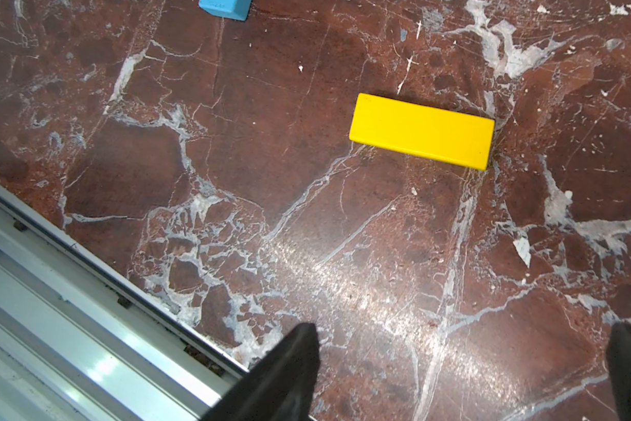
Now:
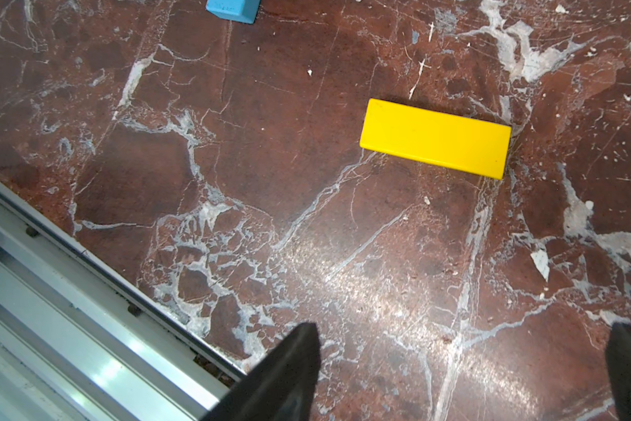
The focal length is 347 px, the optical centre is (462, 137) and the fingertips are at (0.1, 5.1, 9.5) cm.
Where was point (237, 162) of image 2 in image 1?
[229, 156]
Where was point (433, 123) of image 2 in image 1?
[421, 116]
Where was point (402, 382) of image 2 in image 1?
[390, 366]
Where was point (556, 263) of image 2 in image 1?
[537, 250]
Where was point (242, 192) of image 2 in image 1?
[234, 185]
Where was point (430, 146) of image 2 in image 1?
[418, 138]
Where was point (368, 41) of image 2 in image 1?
[358, 38]
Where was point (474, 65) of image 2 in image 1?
[460, 62]
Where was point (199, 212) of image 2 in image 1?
[191, 204]
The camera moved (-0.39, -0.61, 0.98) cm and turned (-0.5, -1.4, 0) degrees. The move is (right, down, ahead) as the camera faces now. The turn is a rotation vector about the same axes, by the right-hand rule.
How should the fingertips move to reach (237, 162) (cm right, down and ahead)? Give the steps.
In image 1: (229, 156)
Lens distortion: small
Corrected for the turn = (229, 156) rotated by (0.5, 1.4, 0) degrees = (241, 153)
Disparity in y = 153 − 162 = -9 px, too small to triangulate
Depth ≈ 24.3 cm
Right of the camera = (x − centre x) × depth / focal length = (237 − 462) × 24.3 / 347 = -15.8 cm
Down from the camera = (y − centre y) × depth / focal length = (162 − 137) × 24.3 / 347 = 1.8 cm
Offset = (right, down, depth) − fingertips = (-15.8, 1.8, 24.3) − (0.1, 5.1, 9.5) = (-15.9, -3.3, 14.8) cm
Would closing now pinch that exact spot? no
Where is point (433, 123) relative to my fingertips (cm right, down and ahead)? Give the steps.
In image 1: (421, 116)
Lens distortion: small, but non-square pixels can throw off triangulation
Depth ≈ 21.3 cm
Right of the camera = (x − centre x) × depth / focal length = (433 − 462) × 21.3 / 347 = -1.8 cm
Down from the camera = (y − centre y) × depth / focal length = (123 − 137) × 21.3 / 347 = -0.9 cm
Offset = (right, down, depth) − fingertips = (-1.8, -0.9, 21.3) − (0.1, 5.1, 9.5) = (-1.9, -6.0, 11.8) cm
Would closing now pinch that exact spot? no
